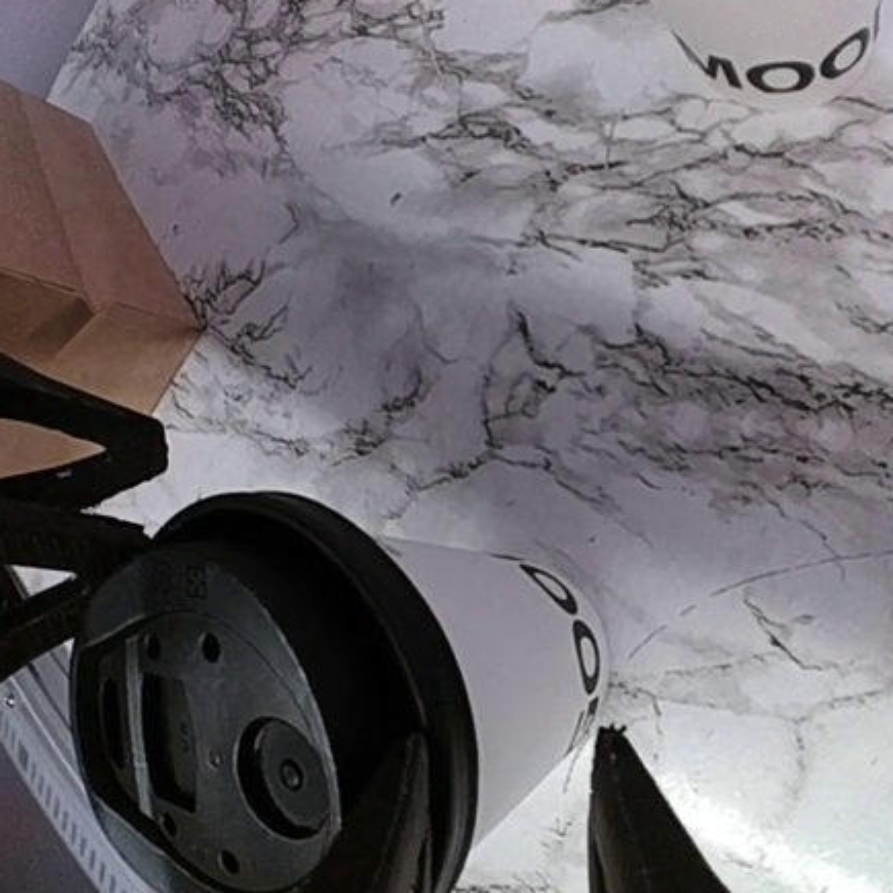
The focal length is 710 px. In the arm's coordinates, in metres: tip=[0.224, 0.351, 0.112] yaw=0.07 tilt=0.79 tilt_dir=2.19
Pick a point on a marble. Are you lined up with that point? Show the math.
Marble: at (813, 380)
Going straight down, the gripper lands at: (682, 661)
Error right in the image ≈ 0.040 m
Error up in the image ≈ 0.074 m
Image right, in the arm's axes = (cos(yaw), sin(yaw)) = (cos(0.07), sin(0.07)) = (0.998, 0.070)
Image up, in the arm's axes = (-sin(yaw), cos(yaw)) = (-0.070, 0.998)
Move = error right · image right + error up · image up = 0.040 · (0.998, 0.070) + 0.074 · (-0.070, 0.998) = (0.035, 0.077) m
Target = tip + move = (0.224, 0.351) + (0.035, 0.077) = (0.259, 0.428) m
Length of the move = √(0.035² + 0.077²) = 0.085 m
Lined up (within 0.02 m)? 0.085 ≥ 0.02, so no
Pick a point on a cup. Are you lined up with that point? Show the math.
Cup: at (768, 5)
Going straight down, the gripper lands at: (682, 661)
Error right in the image ≈ 0.047 m
Error up in the image ≈ 0.152 m
Image right, in the arm's axes = (cos(yaw), sin(yaw)) = (cos(0.07), sin(0.07)) = (0.998, 0.070)
Image up, in the arm's axes = (-sin(yaw), cos(yaw)) = (-0.070, 0.998)
Move = error right · image right + error up · image up = 0.047 · (0.998, 0.070) + 0.152 · (-0.070, 0.998) = (0.036, 0.155) m
Target = tip + move = (0.224, 0.351) + (0.036, 0.155) = (0.260, 0.506) m
Length of the move = √(0.036² + 0.155²) = 0.159 m
Lined up (within 0.02 m)? 0.159 ≥ 0.02, so no
